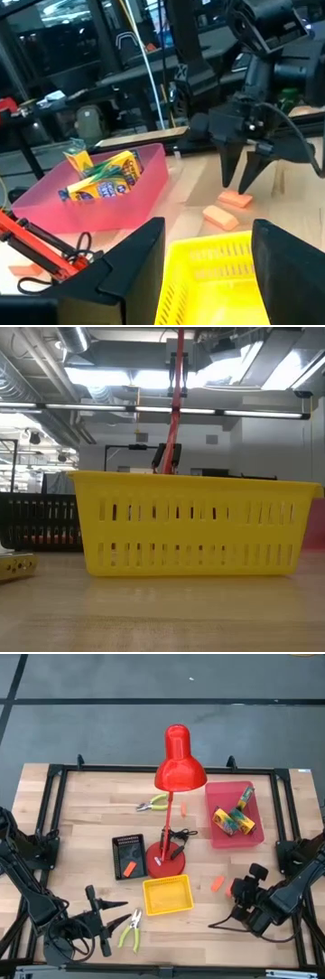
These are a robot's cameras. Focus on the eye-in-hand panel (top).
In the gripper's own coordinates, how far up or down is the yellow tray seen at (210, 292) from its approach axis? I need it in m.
down: 0.195
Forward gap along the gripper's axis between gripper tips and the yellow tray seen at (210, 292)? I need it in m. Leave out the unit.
0.205
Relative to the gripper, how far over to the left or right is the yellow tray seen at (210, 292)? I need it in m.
right: 0.027
